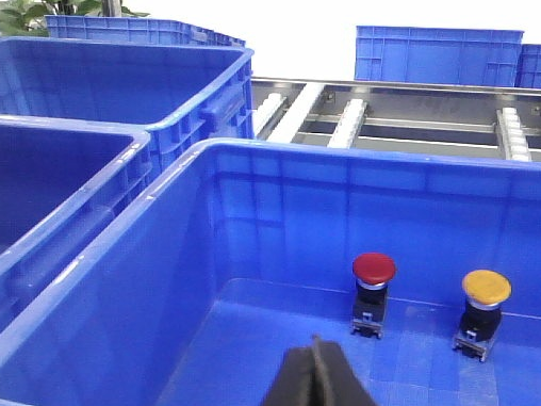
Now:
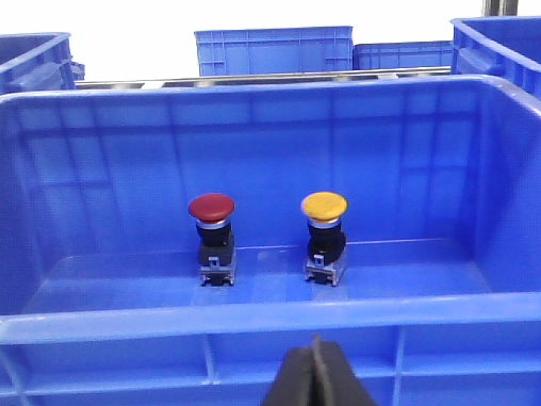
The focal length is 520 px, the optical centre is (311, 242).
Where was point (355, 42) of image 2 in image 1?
[522, 44]
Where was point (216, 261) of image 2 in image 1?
[369, 317]
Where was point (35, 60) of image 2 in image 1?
[225, 84]
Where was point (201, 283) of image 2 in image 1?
[351, 332]
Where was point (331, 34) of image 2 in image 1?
[499, 38]
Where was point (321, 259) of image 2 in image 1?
[473, 336]
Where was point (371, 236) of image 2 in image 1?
[526, 309]
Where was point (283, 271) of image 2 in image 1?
[431, 333]
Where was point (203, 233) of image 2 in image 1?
[362, 291]
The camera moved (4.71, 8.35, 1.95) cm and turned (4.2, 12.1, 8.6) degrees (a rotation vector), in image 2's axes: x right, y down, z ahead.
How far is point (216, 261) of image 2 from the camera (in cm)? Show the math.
Same point in image 1: (369, 317)
Lens distortion: small
Without the rotation = (369, 317) rotated by (-4.2, -12.1, -8.6) degrees = (273, 355)
Parallax in y = 355 - 261 = 94 px
Pixels from centre = 355 - 242 = 113 px
Depth = (focal length · move down - pixels from centre · move ahead) / parallax = (520 · 8.35 - 113 · 1.95) / 94 = (4342 - 220.35) / 94 = 4121.65 / 94 = 43.8 cm
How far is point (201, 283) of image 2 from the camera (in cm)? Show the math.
Same point in image 1: (351, 332)
Lens distortion: small
Without the rotation = (351, 332) rotated by (-4.2, -12.1, -8.6) degrees = (257, 373)
Parallax in y = 373 - 283 = 90 px
Pixels from centre = 373 - 242 = 131 px
Depth = (focal length · move down - pixels from centre · move ahead) / parallax = (520 · 8.35 - 131 · 1.95) / 90 = (4342 - 255.45) / 90 = 4086.55 / 90 = 45.4 cm
